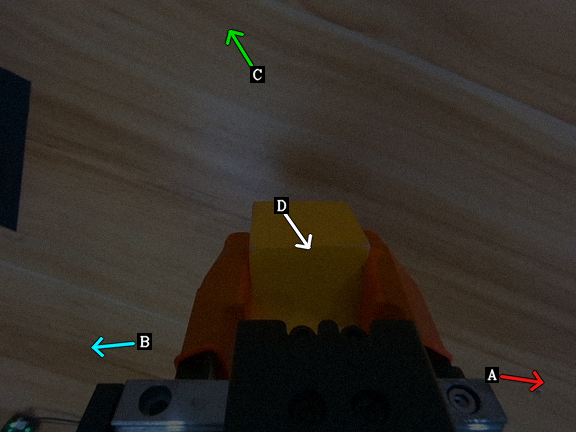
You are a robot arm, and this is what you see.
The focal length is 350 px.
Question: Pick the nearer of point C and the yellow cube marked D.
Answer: The yellow cube marked D

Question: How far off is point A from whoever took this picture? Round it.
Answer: 0.27 metres

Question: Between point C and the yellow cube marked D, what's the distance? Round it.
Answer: 0.13 metres

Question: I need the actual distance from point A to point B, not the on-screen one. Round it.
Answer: 0.35 metres

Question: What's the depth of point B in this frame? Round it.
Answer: 0.28 metres

